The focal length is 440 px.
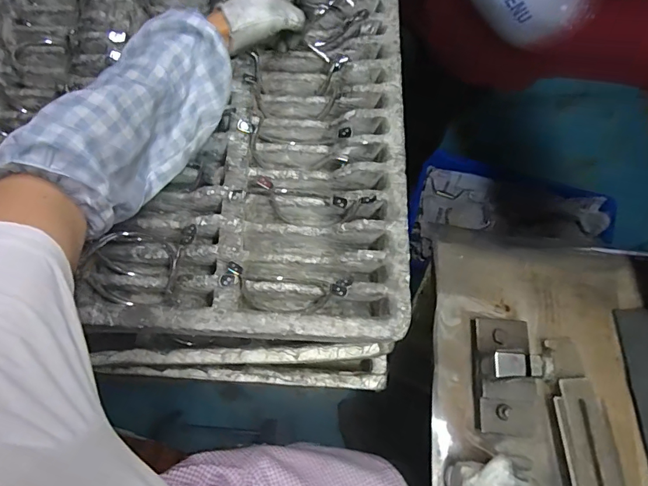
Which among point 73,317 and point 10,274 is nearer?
point 10,274

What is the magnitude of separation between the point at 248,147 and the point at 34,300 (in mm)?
316

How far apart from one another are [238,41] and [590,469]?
61.5 cm

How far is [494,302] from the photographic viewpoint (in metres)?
0.609

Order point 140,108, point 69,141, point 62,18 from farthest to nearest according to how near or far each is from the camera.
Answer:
1. point 62,18
2. point 140,108
3. point 69,141

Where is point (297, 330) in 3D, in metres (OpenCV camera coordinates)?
(-0.028, 0.085, 0.436)

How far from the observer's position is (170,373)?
0.671 metres

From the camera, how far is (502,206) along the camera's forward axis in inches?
51.73

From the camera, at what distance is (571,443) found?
21.70 inches

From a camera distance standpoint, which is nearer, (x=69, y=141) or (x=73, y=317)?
(x=73, y=317)

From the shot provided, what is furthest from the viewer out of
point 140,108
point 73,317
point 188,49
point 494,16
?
point 494,16

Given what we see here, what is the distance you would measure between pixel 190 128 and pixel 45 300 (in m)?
0.263

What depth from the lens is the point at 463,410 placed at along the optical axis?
0.572 m

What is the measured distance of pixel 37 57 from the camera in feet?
1.754

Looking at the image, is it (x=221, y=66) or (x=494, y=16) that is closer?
(x=221, y=66)

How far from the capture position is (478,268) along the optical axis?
61.8 centimetres

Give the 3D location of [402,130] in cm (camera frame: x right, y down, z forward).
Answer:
(8.5, -12.7, 50.6)

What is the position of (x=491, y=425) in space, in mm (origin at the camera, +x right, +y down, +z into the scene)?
(191, 211, 546)

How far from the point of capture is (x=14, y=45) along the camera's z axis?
538 mm

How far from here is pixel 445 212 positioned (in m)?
1.324

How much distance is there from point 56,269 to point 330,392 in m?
1.173

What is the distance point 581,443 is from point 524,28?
1.551 ft

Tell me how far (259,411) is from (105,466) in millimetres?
1137
